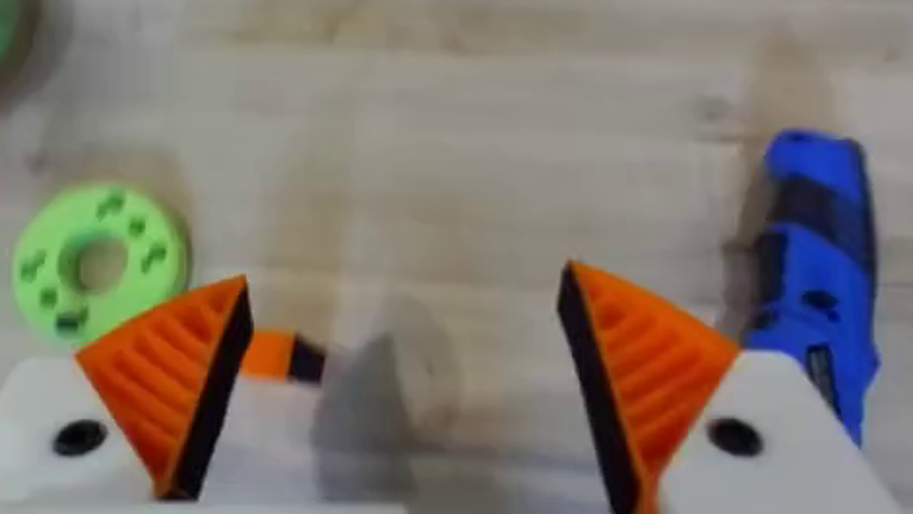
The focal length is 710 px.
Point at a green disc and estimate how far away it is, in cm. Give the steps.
Pixel: (99, 218)
Endpoints: (17, 299), (167, 218)
Span in pixels = √((167 - 17)² + (299 - 218)²) = 170 px
Physical span ≈ 8.7 cm
Depth = focal length · physical span / span in pixels = 710 · 8.7 / 170 = 36.3 cm
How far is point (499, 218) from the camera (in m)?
0.377
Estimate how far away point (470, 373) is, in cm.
35.8
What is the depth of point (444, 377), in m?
0.358
